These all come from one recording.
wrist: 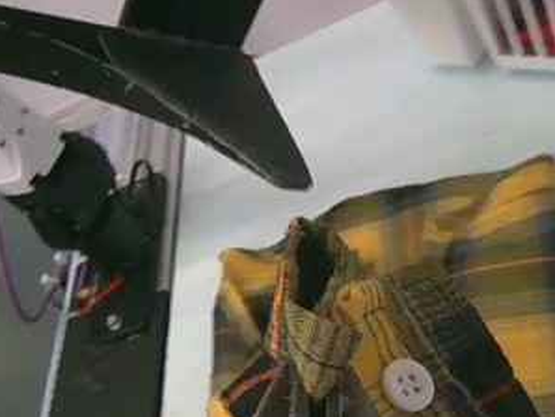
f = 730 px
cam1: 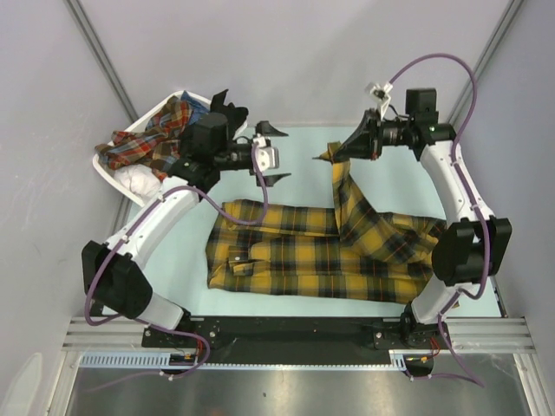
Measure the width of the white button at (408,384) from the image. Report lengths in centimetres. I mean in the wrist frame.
roughly 1.2 cm
